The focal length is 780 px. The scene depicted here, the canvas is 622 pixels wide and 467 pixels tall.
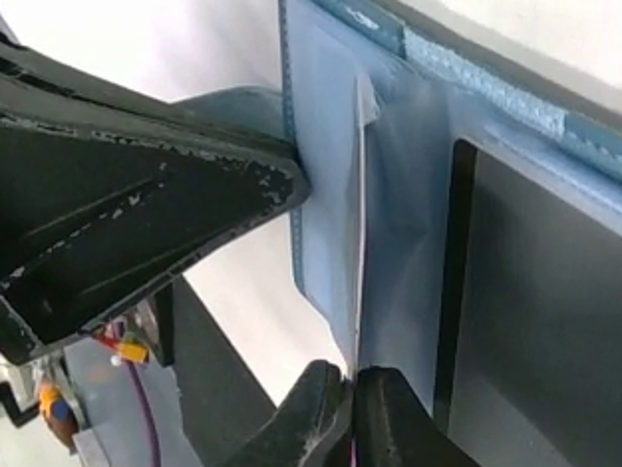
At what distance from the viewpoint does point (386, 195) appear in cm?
14.5

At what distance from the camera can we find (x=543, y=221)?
12.8cm

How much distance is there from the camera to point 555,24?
0.126 metres

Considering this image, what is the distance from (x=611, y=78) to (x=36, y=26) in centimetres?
45.0

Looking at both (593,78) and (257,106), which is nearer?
(593,78)

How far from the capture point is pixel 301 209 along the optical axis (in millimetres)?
217

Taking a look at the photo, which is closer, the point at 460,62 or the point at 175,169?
the point at 460,62

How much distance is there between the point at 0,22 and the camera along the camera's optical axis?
61.5cm

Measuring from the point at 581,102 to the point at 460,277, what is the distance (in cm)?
4.5

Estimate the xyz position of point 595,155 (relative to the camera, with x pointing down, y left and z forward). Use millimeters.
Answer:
(-12, -43, 116)

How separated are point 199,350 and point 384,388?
0.926ft

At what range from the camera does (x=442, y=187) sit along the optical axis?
0.149 metres

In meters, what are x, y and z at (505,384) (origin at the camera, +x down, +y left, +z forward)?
(0.030, -0.039, 0.152)

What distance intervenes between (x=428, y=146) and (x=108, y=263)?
9.6 centimetres

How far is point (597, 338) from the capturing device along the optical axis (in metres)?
0.124

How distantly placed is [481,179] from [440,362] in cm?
4.8

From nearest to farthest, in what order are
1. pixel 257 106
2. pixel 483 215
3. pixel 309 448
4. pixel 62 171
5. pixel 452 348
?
pixel 309 448 < pixel 483 215 < pixel 452 348 < pixel 62 171 < pixel 257 106

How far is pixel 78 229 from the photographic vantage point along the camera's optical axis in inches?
7.67

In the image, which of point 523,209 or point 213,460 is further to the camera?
point 213,460

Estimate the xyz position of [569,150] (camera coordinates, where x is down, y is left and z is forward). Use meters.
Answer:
(-0.013, -0.041, 0.121)

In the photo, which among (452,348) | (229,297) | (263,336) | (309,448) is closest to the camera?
(309,448)

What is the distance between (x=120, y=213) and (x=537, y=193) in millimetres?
108

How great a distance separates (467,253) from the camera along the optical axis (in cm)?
15.1
